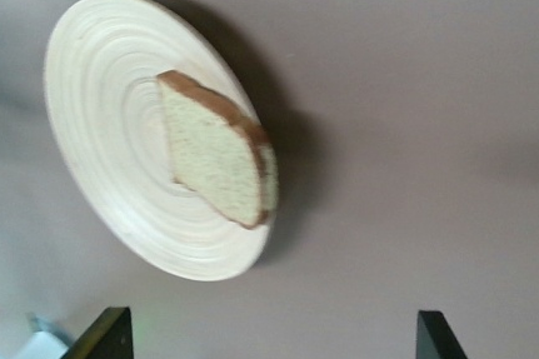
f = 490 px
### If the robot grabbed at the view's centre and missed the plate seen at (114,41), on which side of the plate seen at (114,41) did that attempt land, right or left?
right

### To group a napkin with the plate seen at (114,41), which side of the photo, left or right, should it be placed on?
left

